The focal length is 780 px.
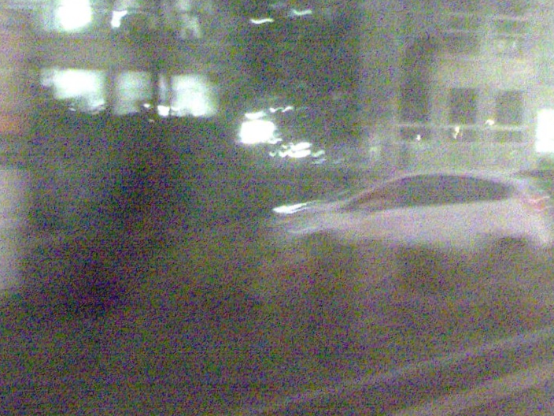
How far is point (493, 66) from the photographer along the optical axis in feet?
89.3

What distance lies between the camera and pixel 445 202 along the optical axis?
34.3ft

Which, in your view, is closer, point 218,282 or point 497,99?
point 218,282

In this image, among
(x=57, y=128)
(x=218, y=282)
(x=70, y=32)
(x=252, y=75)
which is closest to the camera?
(x=218, y=282)

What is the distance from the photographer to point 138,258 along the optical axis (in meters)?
7.91

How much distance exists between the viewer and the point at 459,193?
10.5 meters

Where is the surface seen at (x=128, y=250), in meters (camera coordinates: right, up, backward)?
(-1.54, -0.42, -8.02)

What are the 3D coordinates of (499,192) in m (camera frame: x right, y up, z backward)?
(2.87, 0.21, -10.50)

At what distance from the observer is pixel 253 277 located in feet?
25.4

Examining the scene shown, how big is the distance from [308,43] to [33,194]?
5.81 metres

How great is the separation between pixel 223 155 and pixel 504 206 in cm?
599

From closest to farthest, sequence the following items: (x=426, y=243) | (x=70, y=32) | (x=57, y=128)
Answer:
(x=426, y=243) < (x=57, y=128) < (x=70, y=32)

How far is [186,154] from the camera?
14655 mm

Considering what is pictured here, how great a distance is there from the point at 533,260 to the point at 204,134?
7.63 metres

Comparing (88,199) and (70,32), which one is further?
(70,32)

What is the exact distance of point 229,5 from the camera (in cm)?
1478

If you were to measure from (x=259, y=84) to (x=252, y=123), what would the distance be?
2.93 feet

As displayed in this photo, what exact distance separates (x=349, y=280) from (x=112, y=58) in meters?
16.8

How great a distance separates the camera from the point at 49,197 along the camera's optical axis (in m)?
12.2

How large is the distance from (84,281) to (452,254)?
13.0ft

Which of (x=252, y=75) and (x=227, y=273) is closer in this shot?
(x=227, y=273)

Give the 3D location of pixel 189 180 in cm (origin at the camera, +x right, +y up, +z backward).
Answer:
(-159, 47, -1394)

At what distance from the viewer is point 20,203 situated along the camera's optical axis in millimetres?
11432
